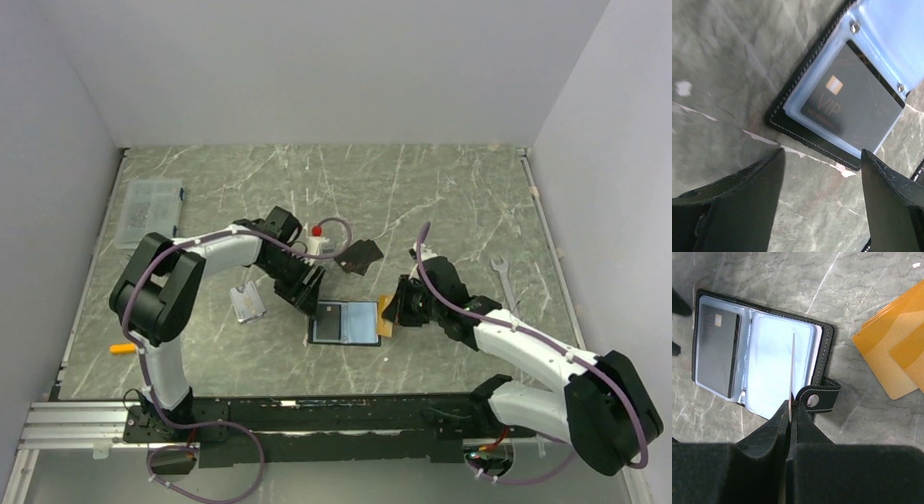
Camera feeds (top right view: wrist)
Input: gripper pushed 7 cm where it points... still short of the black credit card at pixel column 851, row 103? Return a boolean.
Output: false
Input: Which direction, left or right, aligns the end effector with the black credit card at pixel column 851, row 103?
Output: Easy: right.
